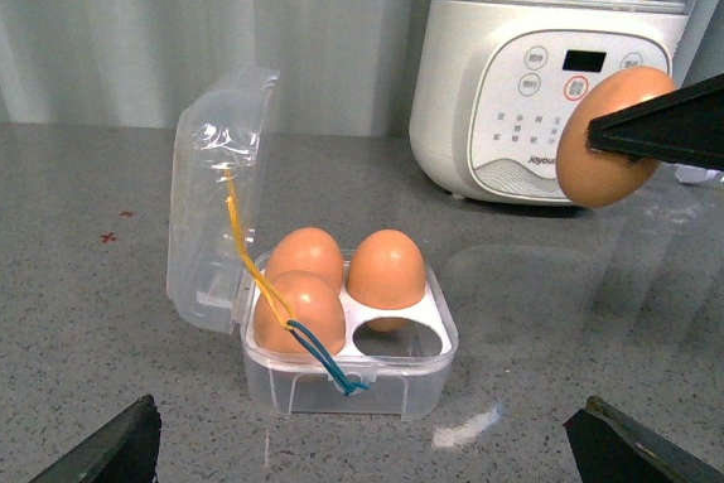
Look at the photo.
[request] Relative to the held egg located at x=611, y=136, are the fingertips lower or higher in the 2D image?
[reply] lower
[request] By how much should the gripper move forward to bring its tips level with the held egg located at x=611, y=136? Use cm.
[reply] roughly 12.7 cm
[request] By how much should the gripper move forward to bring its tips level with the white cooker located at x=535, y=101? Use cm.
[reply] roughly 35.1 cm
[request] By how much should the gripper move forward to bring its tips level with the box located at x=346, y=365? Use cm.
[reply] roughly 9.9 cm
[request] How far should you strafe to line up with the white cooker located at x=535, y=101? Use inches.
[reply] 6.5 in right
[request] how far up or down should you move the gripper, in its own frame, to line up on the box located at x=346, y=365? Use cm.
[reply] 6.0 cm down
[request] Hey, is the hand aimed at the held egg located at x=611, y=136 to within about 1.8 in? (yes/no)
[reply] no
